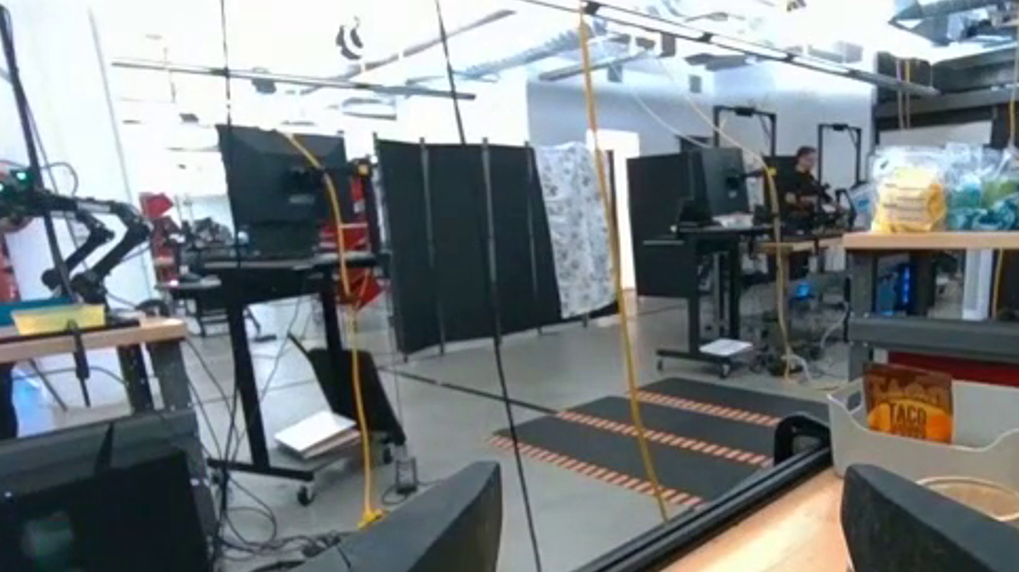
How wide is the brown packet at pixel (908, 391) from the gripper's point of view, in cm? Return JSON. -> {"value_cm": 7.5}
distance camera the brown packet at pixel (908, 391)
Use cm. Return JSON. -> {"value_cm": 60.9}
